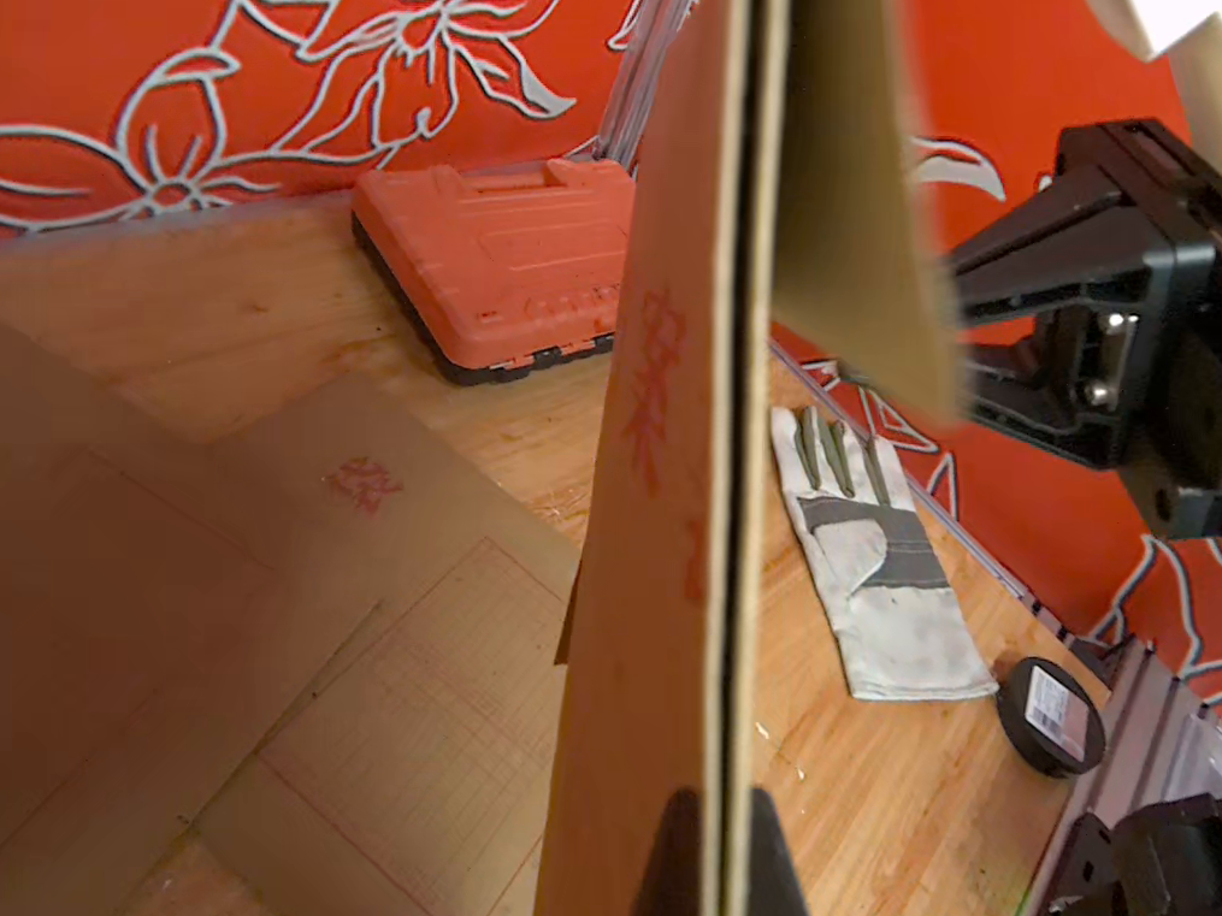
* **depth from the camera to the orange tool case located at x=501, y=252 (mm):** 641
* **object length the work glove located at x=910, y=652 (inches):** 9.7
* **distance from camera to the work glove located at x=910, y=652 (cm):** 60.9
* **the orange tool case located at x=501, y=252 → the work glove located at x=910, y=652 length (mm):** 428
